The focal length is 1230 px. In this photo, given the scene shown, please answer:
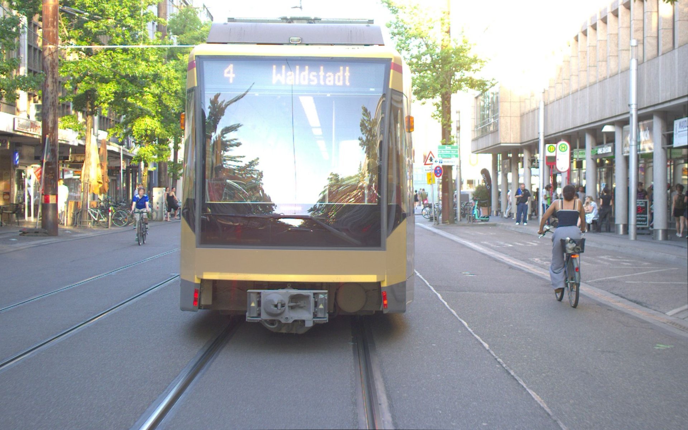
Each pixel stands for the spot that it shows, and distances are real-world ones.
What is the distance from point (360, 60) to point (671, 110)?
1026 inches

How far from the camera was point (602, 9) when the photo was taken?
44.8 meters

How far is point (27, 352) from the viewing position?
11.9 meters

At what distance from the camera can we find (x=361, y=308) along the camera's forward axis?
12.1 meters

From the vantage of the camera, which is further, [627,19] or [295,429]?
[627,19]

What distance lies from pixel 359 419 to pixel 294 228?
3510 mm

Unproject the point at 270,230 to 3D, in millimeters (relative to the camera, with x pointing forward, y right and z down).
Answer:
(11479, -669, 186)

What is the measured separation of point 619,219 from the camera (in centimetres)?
4330

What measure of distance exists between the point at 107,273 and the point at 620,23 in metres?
24.1

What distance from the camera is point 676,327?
14926 millimetres

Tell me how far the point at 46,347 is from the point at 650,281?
1282 centimetres

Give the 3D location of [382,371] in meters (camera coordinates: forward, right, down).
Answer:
(10.28, 0.34, 1.34)

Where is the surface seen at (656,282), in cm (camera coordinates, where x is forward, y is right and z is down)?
(2171, 557, 125)

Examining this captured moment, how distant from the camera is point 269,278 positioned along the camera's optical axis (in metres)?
11.3

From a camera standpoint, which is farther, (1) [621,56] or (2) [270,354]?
(1) [621,56]

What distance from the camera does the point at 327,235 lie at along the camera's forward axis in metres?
11.6

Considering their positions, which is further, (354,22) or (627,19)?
(627,19)

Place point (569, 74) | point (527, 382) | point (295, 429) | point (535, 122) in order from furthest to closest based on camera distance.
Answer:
point (535, 122)
point (569, 74)
point (527, 382)
point (295, 429)

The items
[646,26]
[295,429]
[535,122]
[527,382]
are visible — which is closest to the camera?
[295,429]

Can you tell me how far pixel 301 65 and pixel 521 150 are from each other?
58018 millimetres

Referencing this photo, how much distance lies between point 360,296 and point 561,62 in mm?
42732

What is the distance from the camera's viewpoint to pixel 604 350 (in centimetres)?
1247

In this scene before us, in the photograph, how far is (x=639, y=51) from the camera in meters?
39.7
